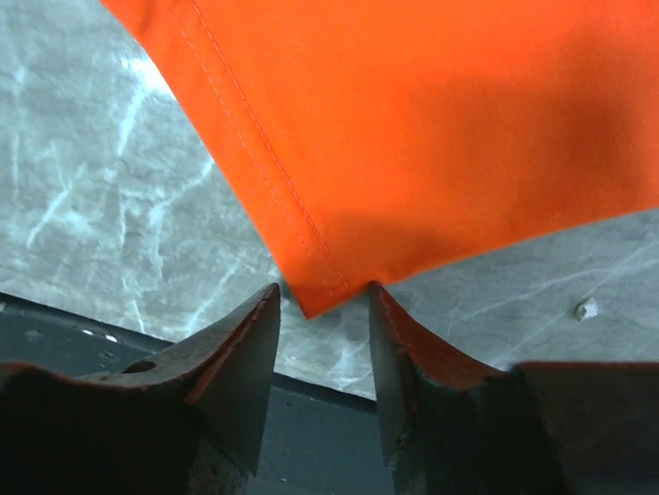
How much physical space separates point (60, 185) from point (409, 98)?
0.128 metres

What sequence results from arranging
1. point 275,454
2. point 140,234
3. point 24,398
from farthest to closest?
point 275,454 → point 140,234 → point 24,398

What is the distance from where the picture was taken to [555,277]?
0.450ft

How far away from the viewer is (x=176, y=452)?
2.40 inches

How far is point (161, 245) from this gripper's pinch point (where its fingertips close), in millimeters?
65

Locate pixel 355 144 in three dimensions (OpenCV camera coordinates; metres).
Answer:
(0.005, -0.030, 0.122)

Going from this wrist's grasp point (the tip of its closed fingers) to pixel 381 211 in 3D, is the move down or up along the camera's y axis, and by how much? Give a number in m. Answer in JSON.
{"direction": "up", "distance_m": 0.029}

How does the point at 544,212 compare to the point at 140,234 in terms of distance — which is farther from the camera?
the point at 140,234

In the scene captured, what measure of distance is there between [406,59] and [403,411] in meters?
0.088

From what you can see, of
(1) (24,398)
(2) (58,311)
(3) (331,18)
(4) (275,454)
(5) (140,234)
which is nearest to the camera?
(1) (24,398)

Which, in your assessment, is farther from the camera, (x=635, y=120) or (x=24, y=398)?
(x=635, y=120)

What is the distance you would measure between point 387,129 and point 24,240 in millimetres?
152

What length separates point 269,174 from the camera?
5.16 inches

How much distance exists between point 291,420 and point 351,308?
7.2 centimetres

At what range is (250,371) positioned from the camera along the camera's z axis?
10.4 centimetres

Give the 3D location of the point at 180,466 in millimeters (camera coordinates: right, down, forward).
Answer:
(-26, 36, 65)

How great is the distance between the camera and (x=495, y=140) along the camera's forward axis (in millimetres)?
116

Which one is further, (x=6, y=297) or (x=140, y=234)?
(x=6, y=297)

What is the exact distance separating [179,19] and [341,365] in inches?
5.36

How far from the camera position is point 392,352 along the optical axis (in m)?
0.088

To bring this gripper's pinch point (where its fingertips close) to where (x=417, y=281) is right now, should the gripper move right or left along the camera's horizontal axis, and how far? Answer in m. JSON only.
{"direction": "right", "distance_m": 0.034}

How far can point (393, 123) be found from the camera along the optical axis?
4.61 inches

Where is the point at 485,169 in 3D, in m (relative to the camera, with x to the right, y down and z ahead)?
(0.044, -0.023, 0.121)

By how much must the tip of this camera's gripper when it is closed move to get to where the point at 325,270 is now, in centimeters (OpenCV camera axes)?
(0.1, -0.9, -0.4)

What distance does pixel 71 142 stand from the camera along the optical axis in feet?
0.454

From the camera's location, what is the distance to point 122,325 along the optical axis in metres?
0.178

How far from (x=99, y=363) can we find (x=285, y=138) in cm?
14.5
